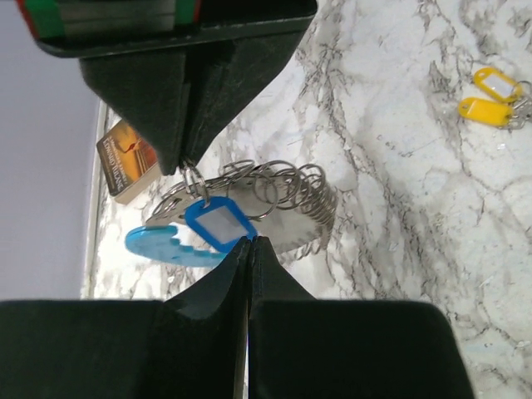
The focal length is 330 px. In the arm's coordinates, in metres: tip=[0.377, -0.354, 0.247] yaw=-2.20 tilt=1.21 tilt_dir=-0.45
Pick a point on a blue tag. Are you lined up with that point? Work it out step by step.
Blue tag: at (220, 224)
Spot straight below the gripper: (351, 276)
Error right in the image ≈ -0.009 m
Error up in the image ≈ 0.008 m
Image right, in the arm's axes = (cos(yaw), sin(yaw)) = (cos(-2.20), sin(-2.20)) = (-0.589, -0.808)
Image up, in the arm's axes = (-sin(yaw), cos(yaw)) = (0.808, -0.589)
Move = error right × image right + error up × image up = -0.009 × (-0.589, -0.808) + 0.008 × (0.808, -0.589) = (0.012, 0.003) m
New position = tip + move = (0.377, -0.354) + (0.012, 0.003) = (0.389, -0.351) m
Distance to move = √(0.012² + 0.003²) = 0.012 m
Lined up (within 0.02 m)? 0.012 < 0.02, so yes
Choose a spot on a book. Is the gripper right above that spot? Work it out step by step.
Book: at (130, 165)
Spot straight below the gripper: (351, 276)
Error right in the image ≈ -0.305 m
Error up in the image ≈ 0.170 m
Image right, in the arm's axes = (cos(yaw), sin(yaw)) = (cos(-2.20), sin(-2.20)) = (-0.589, -0.808)
Image up, in the arm's axes = (-sin(yaw), cos(yaw)) = (0.808, -0.589)
Move = error right × image right + error up × image up = -0.305 × (-0.589, -0.808) + 0.170 × (0.808, -0.589) = (0.317, 0.146) m
New position = tip + move = (0.377, -0.354) + (0.317, 0.146) = (0.694, -0.208) m
Distance to move = √(0.317² + 0.146²) = 0.349 m
Lined up (within 0.02 m)? 0.349 ≥ 0.02, so no
